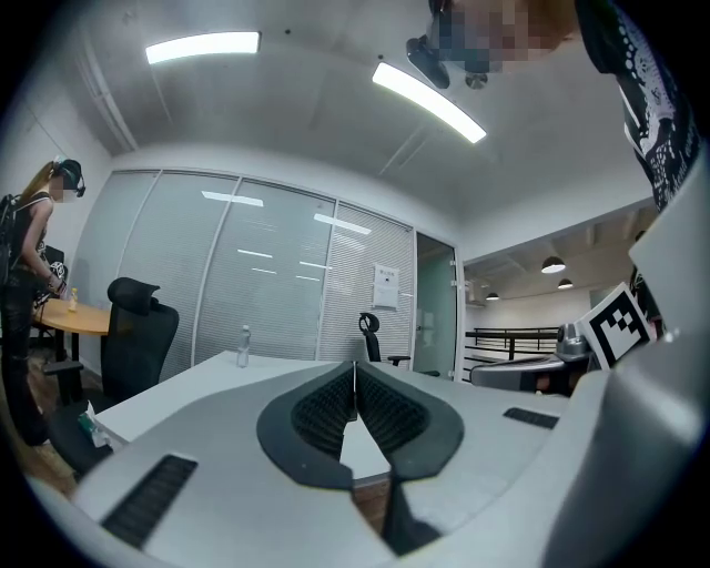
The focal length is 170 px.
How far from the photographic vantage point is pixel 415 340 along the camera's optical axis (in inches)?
72.22

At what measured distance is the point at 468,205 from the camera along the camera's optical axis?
7.989ft

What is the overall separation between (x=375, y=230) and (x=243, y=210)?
1438 mm

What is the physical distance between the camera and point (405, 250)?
6.635 ft

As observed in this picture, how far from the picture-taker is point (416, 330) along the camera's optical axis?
1.994 m

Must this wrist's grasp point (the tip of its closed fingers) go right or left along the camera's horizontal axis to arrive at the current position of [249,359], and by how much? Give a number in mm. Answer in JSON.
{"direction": "left", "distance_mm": 652}

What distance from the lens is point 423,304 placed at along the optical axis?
85.78 inches

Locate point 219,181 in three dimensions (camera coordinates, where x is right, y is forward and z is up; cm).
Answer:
(-140.1, 133.6, 107.0)

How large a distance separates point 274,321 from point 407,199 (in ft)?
7.608

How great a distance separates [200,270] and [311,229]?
111.2cm

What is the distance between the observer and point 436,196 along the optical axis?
2499 mm

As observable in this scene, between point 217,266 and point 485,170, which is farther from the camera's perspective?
point 485,170

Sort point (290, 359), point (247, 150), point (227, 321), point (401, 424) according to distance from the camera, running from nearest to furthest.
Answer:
1. point (401, 424)
2. point (290, 359)
3. point (227, 321)
4. point (247, 150)

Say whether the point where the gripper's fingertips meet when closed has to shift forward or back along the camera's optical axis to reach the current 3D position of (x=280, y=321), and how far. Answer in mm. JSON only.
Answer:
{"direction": "forward", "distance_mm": 1254}

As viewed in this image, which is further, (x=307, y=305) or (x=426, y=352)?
(x=426, y=352)

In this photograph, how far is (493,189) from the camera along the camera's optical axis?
1.973m

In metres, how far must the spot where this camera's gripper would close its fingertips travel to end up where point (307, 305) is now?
1.433

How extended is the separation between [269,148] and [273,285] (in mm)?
1726

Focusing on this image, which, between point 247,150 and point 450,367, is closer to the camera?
point 247,150

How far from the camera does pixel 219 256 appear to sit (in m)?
1.256

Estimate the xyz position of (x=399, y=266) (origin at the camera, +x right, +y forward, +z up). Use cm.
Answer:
(58.0, 193.8, 18.1)

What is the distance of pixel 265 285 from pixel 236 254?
0.395 metres

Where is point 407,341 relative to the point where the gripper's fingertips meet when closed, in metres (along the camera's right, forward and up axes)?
(0.639, 1.688, -0.627)

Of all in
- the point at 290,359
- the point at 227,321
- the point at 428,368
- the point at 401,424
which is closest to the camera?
the point at 401,424

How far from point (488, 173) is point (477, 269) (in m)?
2.648

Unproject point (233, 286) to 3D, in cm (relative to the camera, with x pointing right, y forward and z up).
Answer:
(-101.4, 126.9, -4.2)

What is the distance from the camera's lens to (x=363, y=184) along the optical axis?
198.3cm
